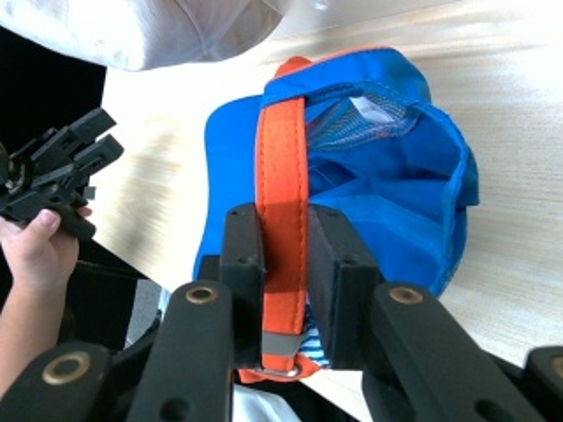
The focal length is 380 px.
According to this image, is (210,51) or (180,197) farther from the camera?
(180,197)

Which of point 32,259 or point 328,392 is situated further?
point 32,259

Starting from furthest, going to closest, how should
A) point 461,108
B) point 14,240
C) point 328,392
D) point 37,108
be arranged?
point 37,108, point 14,240, point 328,392, point 461,108

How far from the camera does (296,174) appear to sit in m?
0.101

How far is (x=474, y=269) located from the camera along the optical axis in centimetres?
20.1

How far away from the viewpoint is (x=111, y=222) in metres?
0.515

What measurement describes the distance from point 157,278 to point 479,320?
12.59 inches

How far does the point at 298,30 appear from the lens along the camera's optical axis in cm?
29.5

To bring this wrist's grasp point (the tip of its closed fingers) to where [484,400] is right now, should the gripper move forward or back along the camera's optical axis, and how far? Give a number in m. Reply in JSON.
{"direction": "back", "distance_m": 0.063}

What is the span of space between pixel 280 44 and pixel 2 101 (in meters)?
0.940

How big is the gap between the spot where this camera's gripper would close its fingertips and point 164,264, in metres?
0.326

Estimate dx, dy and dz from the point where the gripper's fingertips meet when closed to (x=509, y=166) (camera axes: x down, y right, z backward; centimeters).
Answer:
(-2.8, 11.1, -8.1)

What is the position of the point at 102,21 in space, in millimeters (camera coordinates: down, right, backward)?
(-75, -71, -145)

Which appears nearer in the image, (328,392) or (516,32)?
(516,32)

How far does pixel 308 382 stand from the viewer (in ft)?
0.871

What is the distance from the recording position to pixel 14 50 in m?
0.909

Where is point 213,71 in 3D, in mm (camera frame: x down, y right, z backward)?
(-137, -67, -371)

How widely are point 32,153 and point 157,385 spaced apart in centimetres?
39.9

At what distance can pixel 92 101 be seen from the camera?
3.432 ft

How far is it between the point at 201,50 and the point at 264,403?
295 millimetres

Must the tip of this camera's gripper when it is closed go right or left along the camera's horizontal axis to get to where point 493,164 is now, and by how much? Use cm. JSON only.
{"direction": "right", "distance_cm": 10.6}

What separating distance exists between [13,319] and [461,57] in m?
0.459

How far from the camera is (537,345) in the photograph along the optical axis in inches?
7.11

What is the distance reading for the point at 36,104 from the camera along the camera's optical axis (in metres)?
0.956

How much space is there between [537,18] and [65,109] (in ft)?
3.611

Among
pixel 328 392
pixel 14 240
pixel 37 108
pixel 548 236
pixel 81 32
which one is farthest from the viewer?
pixel 37 108

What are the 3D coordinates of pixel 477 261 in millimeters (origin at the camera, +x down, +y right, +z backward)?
(25, 98, -200)
